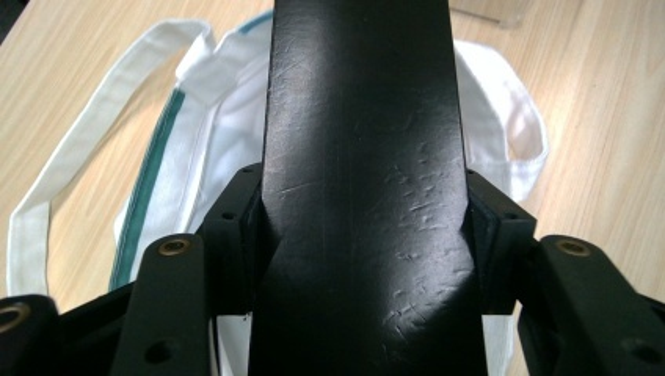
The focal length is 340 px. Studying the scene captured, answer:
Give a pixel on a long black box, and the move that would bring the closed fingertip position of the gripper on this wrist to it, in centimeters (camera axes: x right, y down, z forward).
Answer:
[361,157], offset (-0.2, -1.0, -2.2)

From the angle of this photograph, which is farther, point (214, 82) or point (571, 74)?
point (571, 74)

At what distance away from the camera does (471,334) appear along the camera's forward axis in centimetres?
7.6

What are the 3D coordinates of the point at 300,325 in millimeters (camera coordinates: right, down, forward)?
(-7, 31, 77)

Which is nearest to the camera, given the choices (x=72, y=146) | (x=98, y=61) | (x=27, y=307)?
(x=27, y=307)

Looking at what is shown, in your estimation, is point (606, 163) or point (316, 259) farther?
point (606, 163)

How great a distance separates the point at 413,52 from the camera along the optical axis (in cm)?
9.8

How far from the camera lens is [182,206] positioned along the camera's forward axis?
197 mm

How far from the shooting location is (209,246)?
0.075m

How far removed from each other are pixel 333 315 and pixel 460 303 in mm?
29

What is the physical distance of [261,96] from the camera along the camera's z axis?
0.227 metres

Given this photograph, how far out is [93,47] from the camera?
31.1 centimetres

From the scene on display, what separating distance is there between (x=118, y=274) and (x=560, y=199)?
0.910ft

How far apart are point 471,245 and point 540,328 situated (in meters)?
0.022

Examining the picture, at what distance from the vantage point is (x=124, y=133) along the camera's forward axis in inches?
11.29

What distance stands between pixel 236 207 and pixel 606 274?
0.076 metres

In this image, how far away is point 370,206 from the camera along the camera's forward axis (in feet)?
0.279

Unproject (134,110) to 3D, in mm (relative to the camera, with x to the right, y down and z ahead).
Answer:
(-170, -67, 291)
